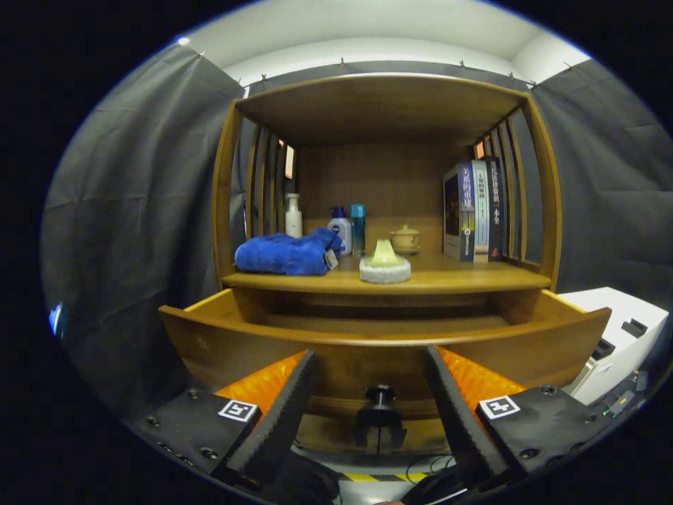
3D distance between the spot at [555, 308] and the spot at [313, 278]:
0.38 meters
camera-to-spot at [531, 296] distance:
0.27 meters
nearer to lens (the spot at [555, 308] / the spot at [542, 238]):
The spot at [555, 308]
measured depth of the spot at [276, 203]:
0.58 meters
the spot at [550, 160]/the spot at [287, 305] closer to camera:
The spot at [550, 160]
